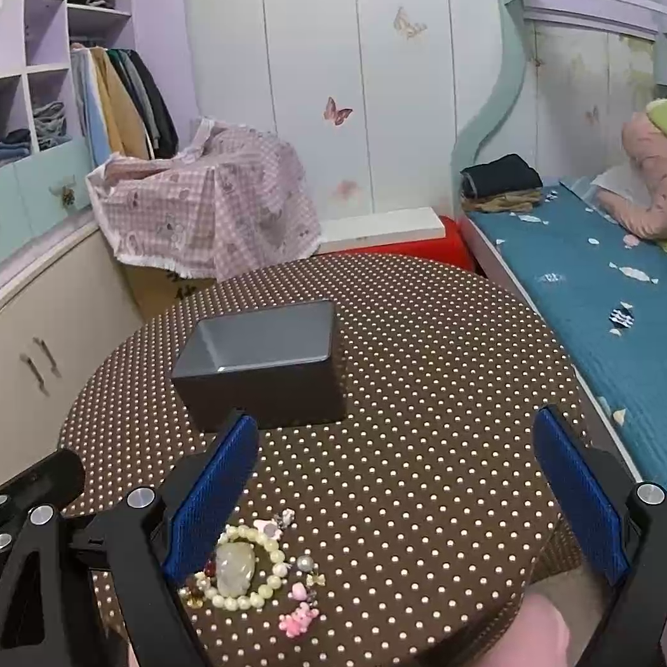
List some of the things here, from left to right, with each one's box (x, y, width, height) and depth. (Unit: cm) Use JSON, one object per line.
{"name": "pink checkered cloth", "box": [86, 119, 234, 161], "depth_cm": 103.2}
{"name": "hanging black garment", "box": [126, 50, 53, 108], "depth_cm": 132.8}
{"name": "dark gray box", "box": [172, 300, 174, 133], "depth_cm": 28.8}
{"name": "beaded bracelet", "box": [194, 525, 95, 86], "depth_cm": 18.6}
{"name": "pink charm", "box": [279, 602, 41, 36], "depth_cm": 17.4}
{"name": "folded dark clothes", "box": [461, 154, 81, 44], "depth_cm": 150.6}

